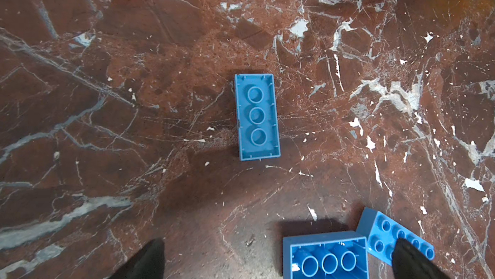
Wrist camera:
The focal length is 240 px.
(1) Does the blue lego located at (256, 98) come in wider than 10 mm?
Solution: yes
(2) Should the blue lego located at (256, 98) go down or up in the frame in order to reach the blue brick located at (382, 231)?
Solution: down
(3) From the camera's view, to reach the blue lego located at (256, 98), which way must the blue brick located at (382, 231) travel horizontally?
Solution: left
